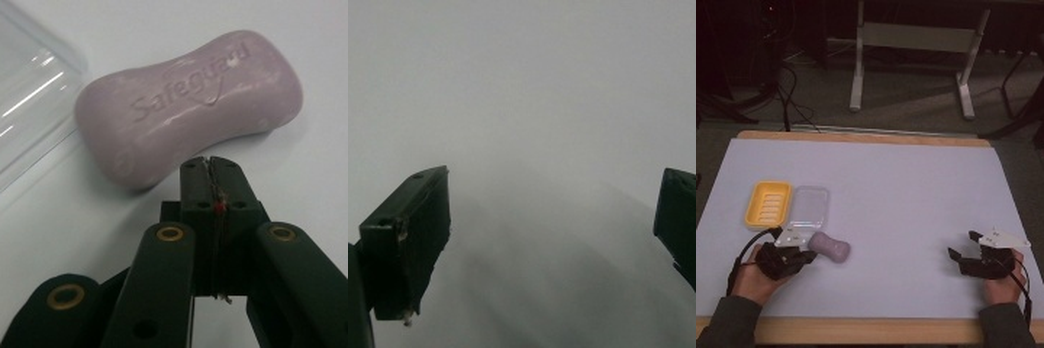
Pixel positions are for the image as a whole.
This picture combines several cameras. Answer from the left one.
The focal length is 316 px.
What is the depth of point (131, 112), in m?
0.114
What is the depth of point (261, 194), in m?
0.138
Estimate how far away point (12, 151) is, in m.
0.140
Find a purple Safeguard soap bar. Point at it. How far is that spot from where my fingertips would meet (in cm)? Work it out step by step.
Where the fingertips would meet: pixel (205, 194), depth ≈ 11.4 cm
Purple Safeguard soap bar: pixel (190, 105), depth ≈ 11.9 cm
Forward = object depth − fingertip depth = 11.9 − 11.4 = 0.5 cm
Right of the fingertips ≈ -0.5 cm
Down from the fingertips ≈ -3.3 cm
Straight-line distance = √(forward² + right² + down²) = √(0.5² + (-0.5)² + (-3.3)²) = 3.4 cm
